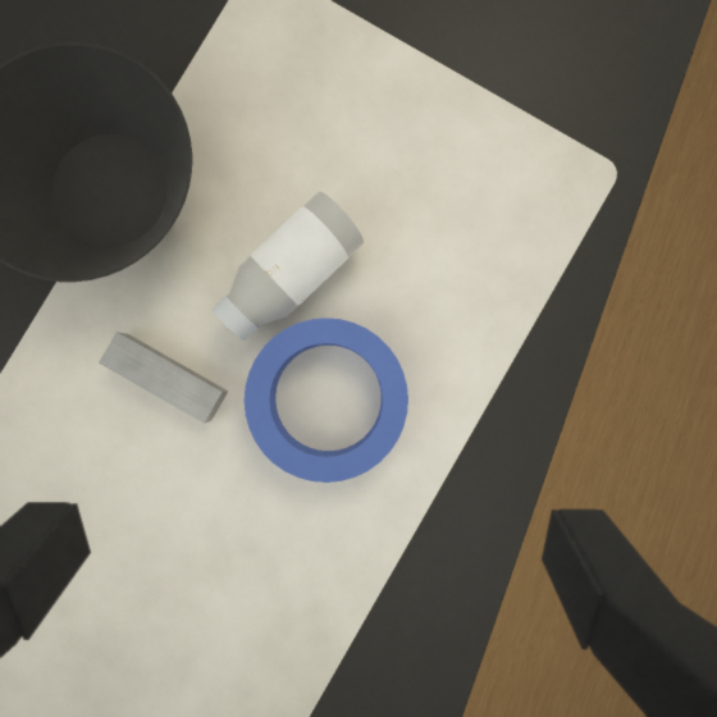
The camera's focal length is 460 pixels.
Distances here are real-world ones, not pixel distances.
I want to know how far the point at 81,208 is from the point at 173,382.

around 5.8 in

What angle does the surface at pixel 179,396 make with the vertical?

around 90 degrees

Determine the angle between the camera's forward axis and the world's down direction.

around 2 degrees

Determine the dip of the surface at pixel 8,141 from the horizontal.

around 54 degrees

